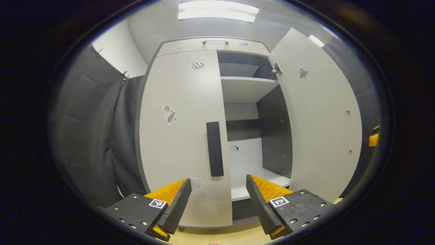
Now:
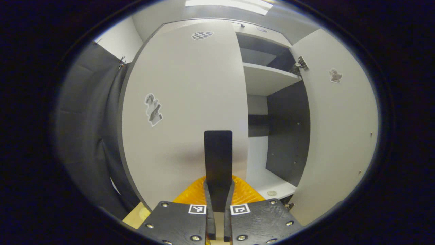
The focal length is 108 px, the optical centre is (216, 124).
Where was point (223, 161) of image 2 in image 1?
[213, 137]
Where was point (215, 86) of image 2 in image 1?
[208, 101]
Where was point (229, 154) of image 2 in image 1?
[215, 133]
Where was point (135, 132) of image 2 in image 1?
[161, 129]
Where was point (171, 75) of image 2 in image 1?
[181, 95]
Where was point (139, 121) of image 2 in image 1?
[163, 122]
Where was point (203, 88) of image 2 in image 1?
[201, 102]
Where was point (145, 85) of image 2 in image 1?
[165, 101]
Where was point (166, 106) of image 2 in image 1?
[180, 113]
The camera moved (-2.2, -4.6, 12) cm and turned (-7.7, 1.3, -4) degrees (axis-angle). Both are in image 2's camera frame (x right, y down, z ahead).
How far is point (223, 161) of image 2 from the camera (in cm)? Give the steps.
Same point in image 1: (213, 137)
Lens distortion: too large to triangulate
Depth ≈ 11.5 cm
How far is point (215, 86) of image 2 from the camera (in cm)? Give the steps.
Same point in image 1: (208, 101)
Lens distortion: too large to triangulate
Depth ≈ 16.3 cm
